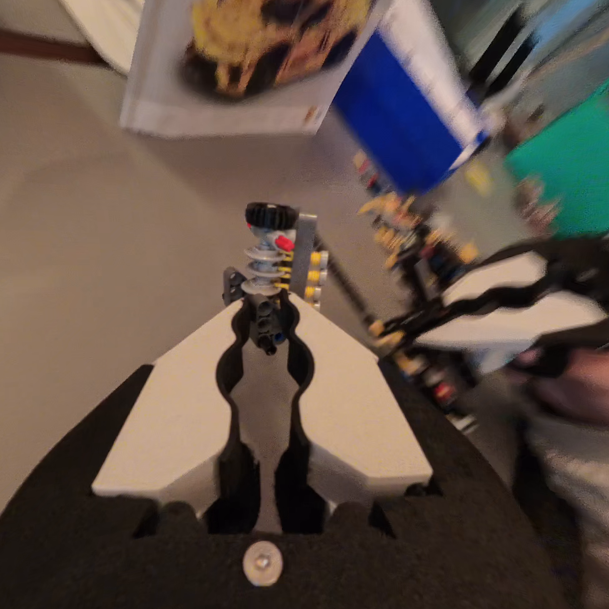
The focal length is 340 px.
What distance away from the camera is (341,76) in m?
0.398

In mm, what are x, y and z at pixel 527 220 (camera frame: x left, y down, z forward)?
(-646, -235, 1091)

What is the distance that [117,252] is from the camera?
193 mm

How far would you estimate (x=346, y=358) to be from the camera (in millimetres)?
98

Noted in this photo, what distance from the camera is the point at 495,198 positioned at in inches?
37.53

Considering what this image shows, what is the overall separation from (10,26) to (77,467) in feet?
1.008

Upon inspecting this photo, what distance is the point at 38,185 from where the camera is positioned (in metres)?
0.181

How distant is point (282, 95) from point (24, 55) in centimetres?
20.3

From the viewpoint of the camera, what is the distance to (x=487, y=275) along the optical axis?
248 millimetres

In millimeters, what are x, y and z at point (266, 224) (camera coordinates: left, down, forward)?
(16, -31, 136)

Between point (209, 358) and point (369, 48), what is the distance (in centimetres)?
50.2

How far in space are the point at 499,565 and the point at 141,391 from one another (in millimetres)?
79

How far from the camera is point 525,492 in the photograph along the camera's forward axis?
1.095 feet

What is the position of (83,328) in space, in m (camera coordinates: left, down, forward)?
(0.114, 0.013, 0.160)

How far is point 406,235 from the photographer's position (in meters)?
0.435

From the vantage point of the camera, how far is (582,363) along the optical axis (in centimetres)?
24.6

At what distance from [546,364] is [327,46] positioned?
0.324m

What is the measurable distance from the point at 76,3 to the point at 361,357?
1.177 ft
